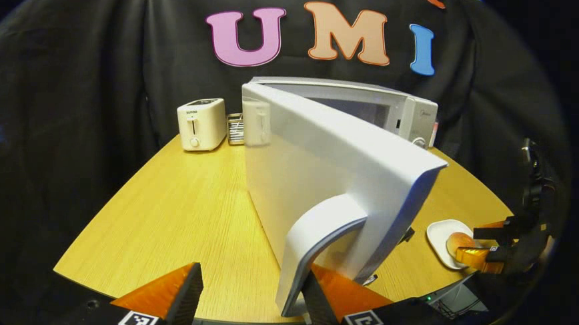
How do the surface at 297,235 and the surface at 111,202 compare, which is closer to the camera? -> the surface at 297,235
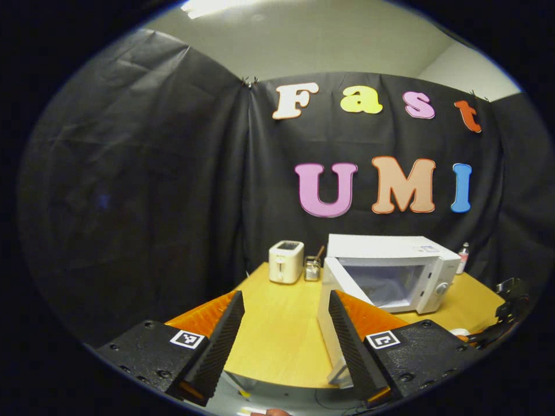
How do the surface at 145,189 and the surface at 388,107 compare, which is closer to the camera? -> the surface at 145,189
